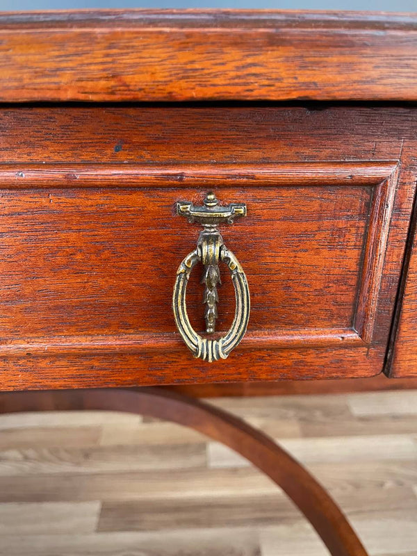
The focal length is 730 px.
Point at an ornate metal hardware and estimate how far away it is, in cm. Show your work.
Pixel: (211, 279)
Opposite edges: (210, 192), (211, 360)
Span in pixels = √((211 - 210)² + (360 - 192)²) = 168 px
True span ≈ 7.4 cm
Distance = focal length × true span / span in pixels = 730 × 7.4 / 168 = 32.2 cm
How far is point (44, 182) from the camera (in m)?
0.312
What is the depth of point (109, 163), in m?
0.312
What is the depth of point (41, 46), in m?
0.288
